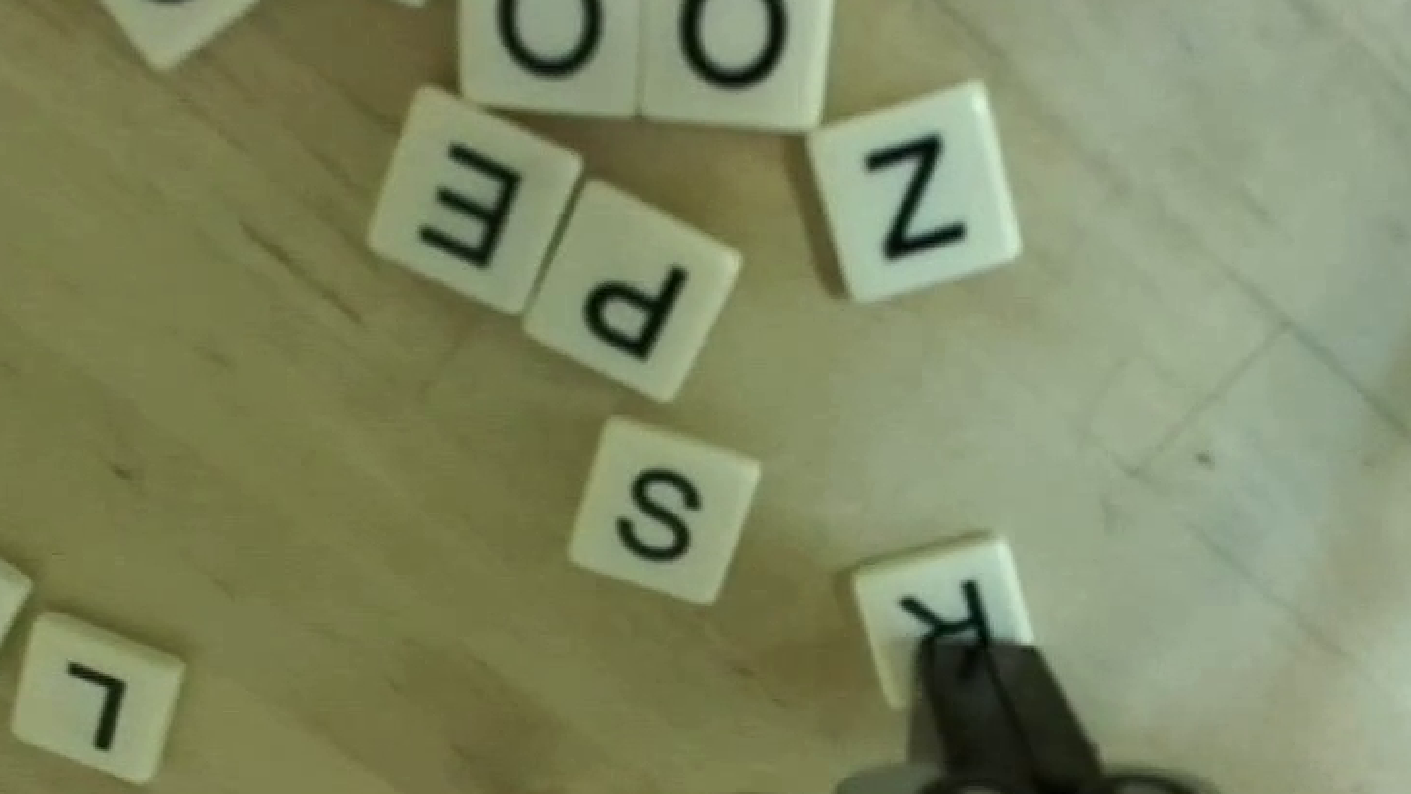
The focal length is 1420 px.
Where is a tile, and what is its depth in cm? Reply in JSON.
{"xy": [907, 160], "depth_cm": 14.8}
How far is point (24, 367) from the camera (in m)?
0.168
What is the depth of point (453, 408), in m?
0.167
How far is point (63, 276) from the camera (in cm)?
16.3
